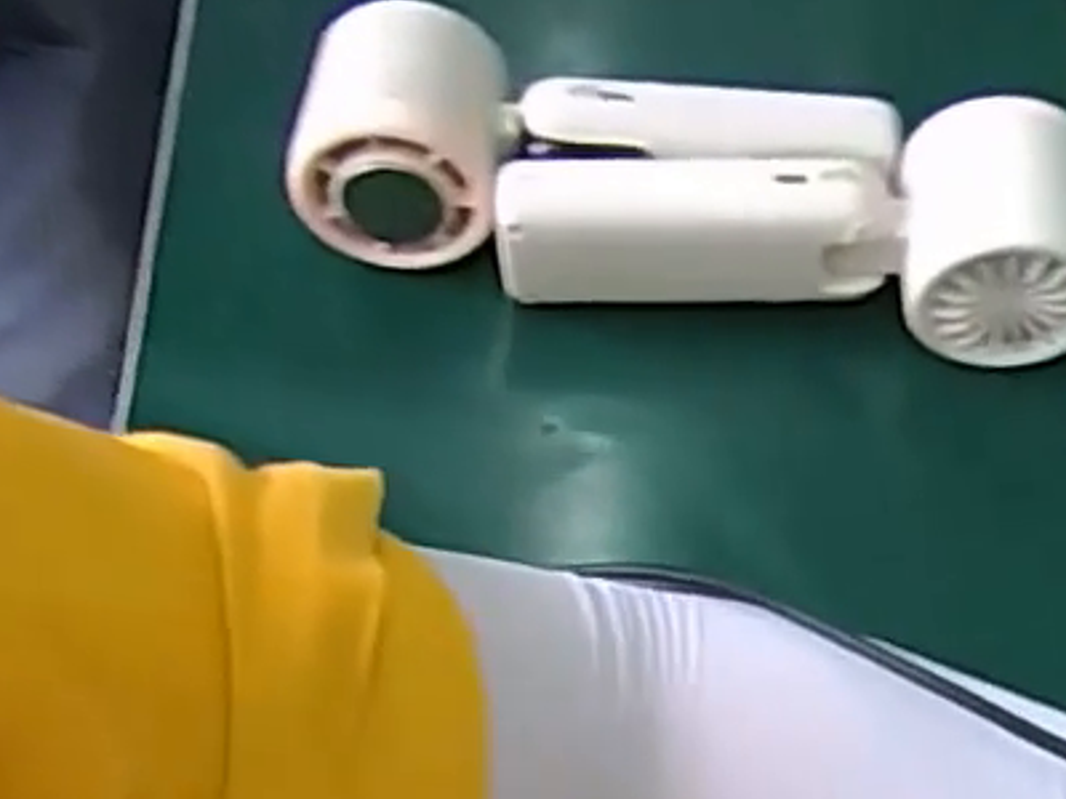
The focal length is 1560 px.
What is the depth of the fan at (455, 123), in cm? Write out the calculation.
Endpoints: (314, 49), (892, 177)
Real size ~ 16.9 cm
Apparent size = sqrt((892 - 314)**2 + (177 - 49)**2) = 592 px
Depth = focal length * real size / apparent size = 1560 * 16.9 / 592 = 44.5 cm
